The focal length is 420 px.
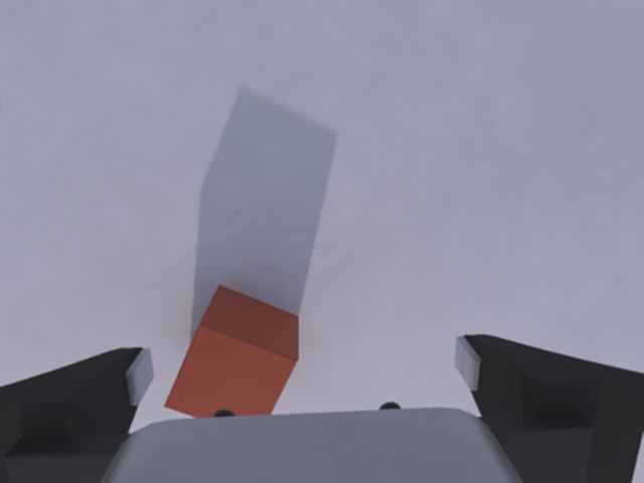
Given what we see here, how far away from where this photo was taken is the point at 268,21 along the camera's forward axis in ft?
0.70

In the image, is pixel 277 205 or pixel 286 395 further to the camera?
pixel 286 395

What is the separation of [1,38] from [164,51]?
0.08 meters

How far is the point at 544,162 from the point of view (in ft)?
0.79

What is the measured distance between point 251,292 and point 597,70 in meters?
0.23

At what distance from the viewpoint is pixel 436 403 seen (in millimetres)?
279

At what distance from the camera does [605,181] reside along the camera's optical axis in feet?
0.80

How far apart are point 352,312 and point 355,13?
0.548ft

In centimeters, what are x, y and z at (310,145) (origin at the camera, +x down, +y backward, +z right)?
(-5.3, -23.1, -0.6)

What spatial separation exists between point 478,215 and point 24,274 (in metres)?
0.27

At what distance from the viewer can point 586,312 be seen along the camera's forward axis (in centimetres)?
26.7

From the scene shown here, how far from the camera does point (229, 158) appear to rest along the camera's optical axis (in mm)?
230

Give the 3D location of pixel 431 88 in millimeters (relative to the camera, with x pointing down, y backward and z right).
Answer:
(-83, -226, 59)

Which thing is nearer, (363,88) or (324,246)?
(363,88)

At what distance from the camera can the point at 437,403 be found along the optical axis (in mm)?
279

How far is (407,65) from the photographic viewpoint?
222 millimetres
